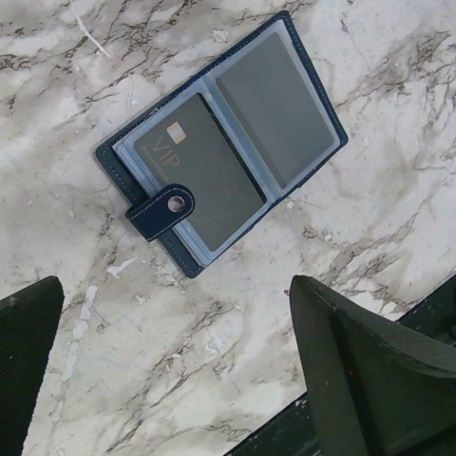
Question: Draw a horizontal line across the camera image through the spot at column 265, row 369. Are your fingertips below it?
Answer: No.

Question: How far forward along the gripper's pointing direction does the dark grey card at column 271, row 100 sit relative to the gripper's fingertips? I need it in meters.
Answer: About 0.153m.

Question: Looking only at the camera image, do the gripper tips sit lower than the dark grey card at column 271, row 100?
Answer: Yes.

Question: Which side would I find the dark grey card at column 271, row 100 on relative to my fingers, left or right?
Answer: Right, no doubt.

